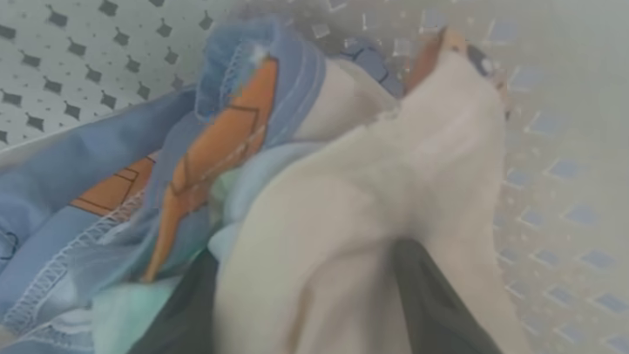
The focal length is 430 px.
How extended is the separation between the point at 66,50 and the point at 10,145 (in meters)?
0.047

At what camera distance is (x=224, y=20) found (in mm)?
118

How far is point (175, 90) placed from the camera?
0.137 meters

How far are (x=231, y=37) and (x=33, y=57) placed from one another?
0.162 feet

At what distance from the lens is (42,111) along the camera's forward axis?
0.129 metres

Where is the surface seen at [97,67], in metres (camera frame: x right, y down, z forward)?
(-0.060, -0.030, 0.122)

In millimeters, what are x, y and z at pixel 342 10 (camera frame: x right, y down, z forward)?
(8, -45, 120)

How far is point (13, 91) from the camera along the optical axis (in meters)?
0.118

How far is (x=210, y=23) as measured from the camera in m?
0.119

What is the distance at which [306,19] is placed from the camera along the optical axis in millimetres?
123

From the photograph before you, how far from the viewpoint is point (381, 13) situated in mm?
119

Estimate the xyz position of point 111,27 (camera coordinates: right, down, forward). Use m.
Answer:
(-0.051, -0.037, 0.110)

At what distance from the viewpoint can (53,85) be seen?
12.2 centimetres

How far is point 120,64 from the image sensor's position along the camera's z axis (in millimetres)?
123
